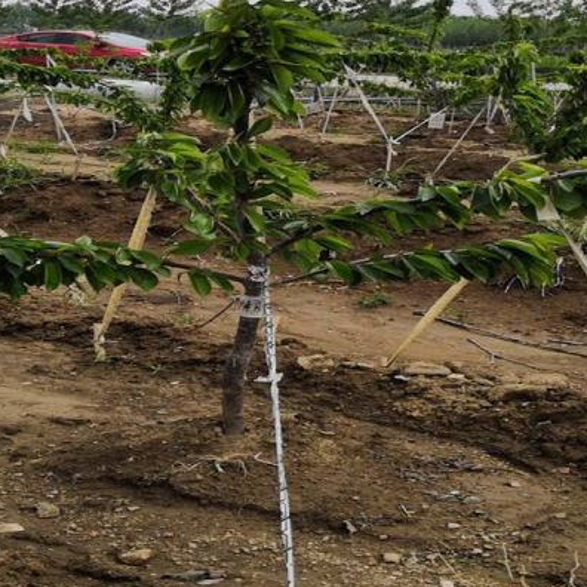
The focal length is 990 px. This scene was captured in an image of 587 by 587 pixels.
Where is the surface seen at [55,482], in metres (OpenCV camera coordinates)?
(-0.88, 0.69, 3.62)

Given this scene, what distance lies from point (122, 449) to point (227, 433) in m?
0.41

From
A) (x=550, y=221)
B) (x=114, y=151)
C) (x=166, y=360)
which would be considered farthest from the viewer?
(x=114, y=151)

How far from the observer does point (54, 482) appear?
3.62 metres

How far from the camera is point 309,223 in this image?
339 centimetres

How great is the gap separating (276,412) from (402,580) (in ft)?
2.40

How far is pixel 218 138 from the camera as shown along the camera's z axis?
12813 mm

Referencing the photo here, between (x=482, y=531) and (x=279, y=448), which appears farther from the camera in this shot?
(x=482, y=531)

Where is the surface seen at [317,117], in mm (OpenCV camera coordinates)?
(442, -3170, 17724)

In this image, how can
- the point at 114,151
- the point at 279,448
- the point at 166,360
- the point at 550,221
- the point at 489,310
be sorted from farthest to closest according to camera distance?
the point at 114,151, the point at 489,310, the point at 166,360, the point at 550,221, the point at 279,448

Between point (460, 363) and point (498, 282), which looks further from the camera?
point (498, 282)

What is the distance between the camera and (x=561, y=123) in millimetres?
6681

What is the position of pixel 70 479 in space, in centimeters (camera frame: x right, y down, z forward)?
(-82, 69, 364)

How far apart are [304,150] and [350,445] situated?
912cm

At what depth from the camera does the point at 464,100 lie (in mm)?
10896

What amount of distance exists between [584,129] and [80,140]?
10.1 m

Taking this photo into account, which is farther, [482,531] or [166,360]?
[166,360]

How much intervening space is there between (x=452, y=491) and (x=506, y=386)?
1.03 metres

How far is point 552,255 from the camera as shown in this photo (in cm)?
334

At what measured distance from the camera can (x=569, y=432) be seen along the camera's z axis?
420cm

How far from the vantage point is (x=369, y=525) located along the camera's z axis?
11.2 feet

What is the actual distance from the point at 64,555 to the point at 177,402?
1.42 metres

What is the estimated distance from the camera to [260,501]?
348cm
